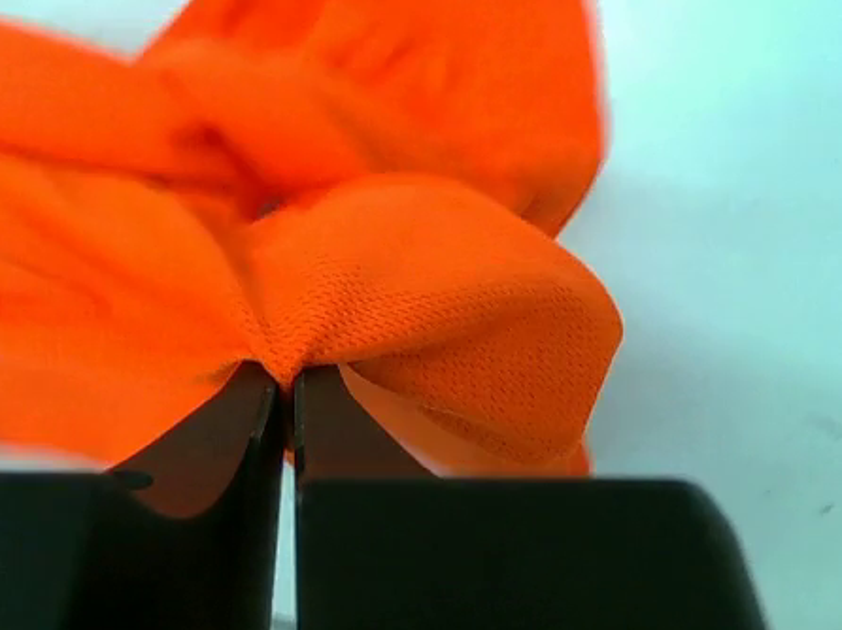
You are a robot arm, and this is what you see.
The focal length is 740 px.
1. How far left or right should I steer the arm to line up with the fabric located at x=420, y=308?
23 millimeters to the right
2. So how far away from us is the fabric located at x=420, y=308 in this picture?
roughly 133 millimeters
